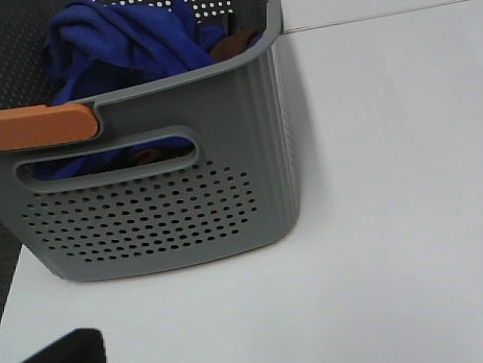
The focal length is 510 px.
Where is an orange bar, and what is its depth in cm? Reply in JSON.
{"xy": [36, 127], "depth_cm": 30.7}
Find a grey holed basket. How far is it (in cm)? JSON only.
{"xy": [156, 209], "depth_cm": 38.8}
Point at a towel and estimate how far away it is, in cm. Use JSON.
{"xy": [125, 43], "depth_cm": 52.3}
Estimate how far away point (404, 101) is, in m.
0.58
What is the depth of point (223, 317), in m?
0.42
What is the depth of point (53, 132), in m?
0.31
